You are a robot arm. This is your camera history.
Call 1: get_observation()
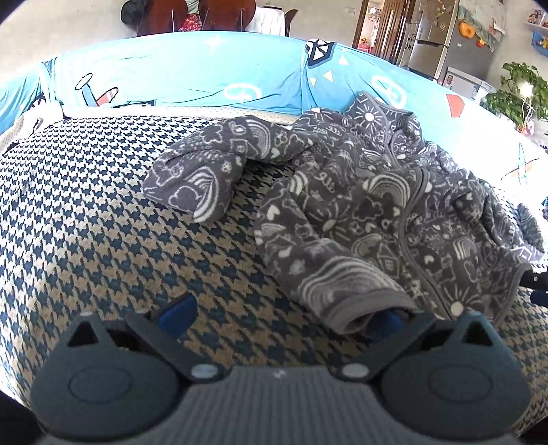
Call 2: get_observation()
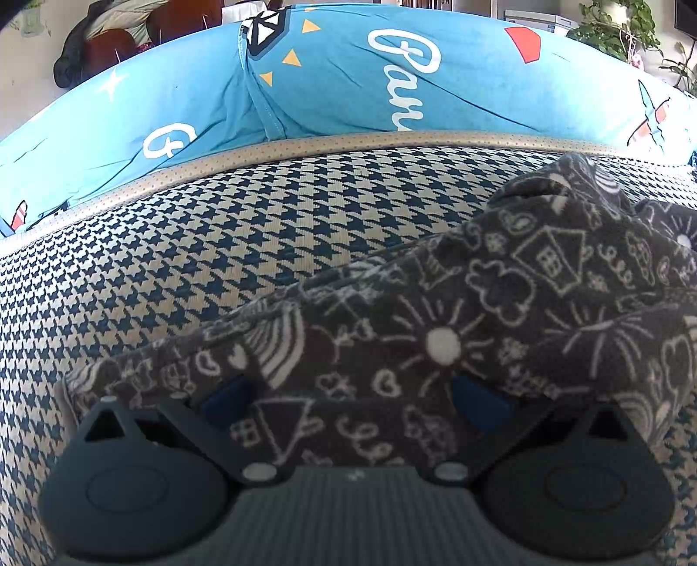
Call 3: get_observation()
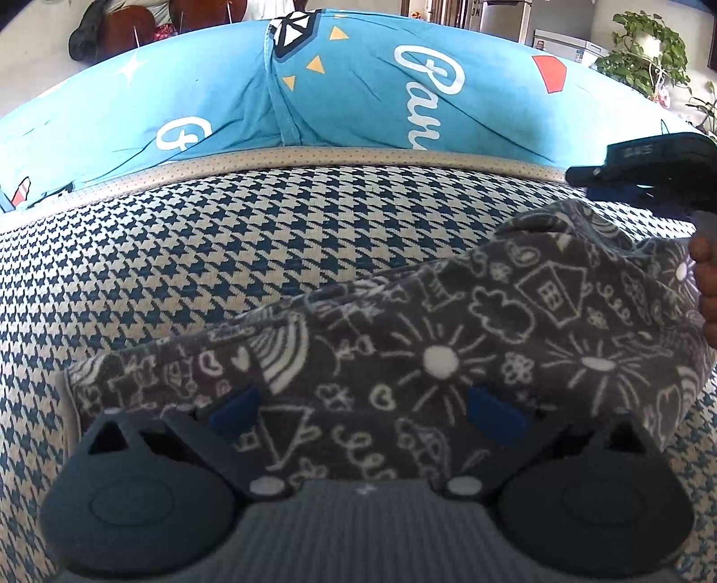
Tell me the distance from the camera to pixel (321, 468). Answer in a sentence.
The distance between the lens and pixel (321, 468) is 12.5cm.
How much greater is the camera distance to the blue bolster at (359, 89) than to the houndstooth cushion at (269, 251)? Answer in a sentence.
Along the depth axis, the blue bolster at (359, 89) lies beyond the houndstooth cushion at (269, 251) by 6.9cm.
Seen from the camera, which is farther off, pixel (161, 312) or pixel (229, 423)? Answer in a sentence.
Checking pixel (161, 312) against pixel (229, 423), the farther from the camera turns out to be pixel (161, 312).
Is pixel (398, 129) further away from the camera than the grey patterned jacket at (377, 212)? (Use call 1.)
yes
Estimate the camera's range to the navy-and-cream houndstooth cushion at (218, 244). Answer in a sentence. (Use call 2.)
The navy-and-cream houndstooth cushion at (218, 244) sits 22.8cm from the camera.
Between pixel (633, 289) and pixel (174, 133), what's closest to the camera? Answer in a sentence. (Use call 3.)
Between pixel (174, 133) and pixel (633, 289), the nearer to the camera turns out to be pixel (633, 289).
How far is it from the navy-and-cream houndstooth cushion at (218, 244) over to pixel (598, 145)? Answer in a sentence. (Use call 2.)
From the navy-and-cream houndstooth cushion at (218, 244) to pixel (598, 145) it is 51.3cm.
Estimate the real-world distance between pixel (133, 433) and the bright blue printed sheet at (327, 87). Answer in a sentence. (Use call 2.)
The real-world distance between pixel (133, 433) and the bright blue printed sheet at (327, 87) is approximately 35.3cm.
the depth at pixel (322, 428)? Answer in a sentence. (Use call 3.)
From where the picture was taken, pixel (322, 428) is about 13.7cm away.
